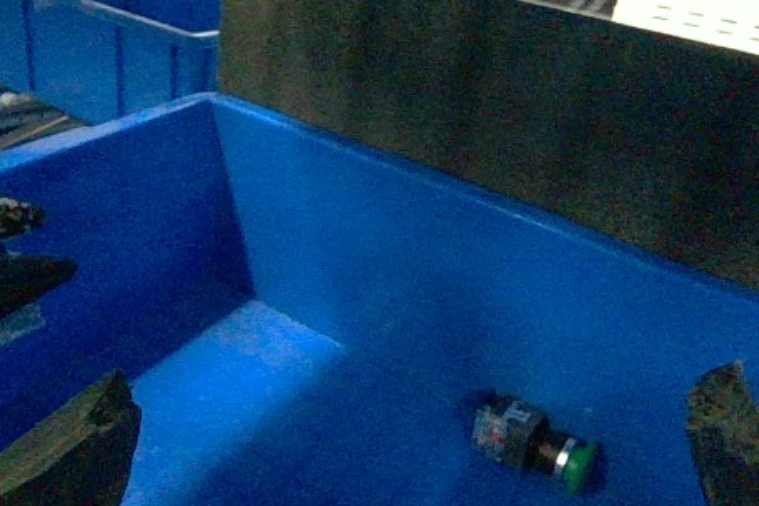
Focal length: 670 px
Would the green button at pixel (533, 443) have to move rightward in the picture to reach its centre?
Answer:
No
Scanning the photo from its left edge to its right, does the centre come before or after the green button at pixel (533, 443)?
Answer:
Before
